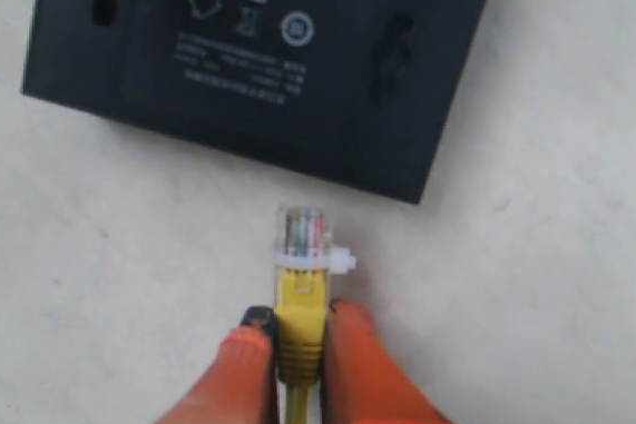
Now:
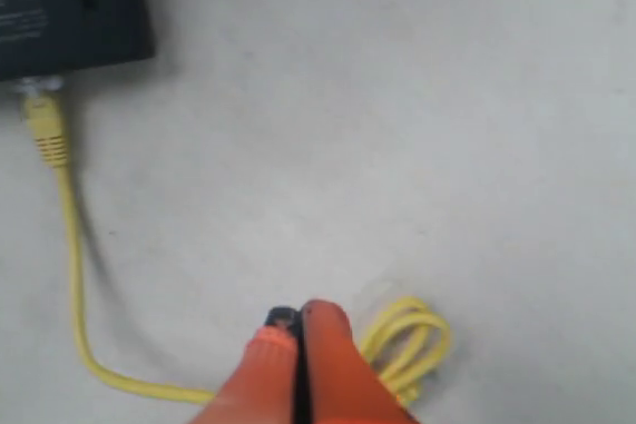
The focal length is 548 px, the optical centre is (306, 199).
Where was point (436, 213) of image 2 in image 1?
out of view
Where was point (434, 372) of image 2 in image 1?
out of view
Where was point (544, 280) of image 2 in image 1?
out of view
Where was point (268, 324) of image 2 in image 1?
on the gripper
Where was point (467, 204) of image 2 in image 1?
out of view
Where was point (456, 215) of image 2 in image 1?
out of view
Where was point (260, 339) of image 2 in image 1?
on the gripper
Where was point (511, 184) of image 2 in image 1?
out of view
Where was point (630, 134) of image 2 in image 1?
out of view
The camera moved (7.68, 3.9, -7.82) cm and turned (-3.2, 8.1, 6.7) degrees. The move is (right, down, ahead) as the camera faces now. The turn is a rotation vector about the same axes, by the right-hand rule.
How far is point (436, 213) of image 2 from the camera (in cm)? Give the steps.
Same point in image 1: out of view, so can't triangulate
Depth ≈ 23.9 cm
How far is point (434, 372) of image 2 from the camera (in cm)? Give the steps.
Same point in image 1: out of view, so can't triangulate
Depth ≈ 26.0 cm
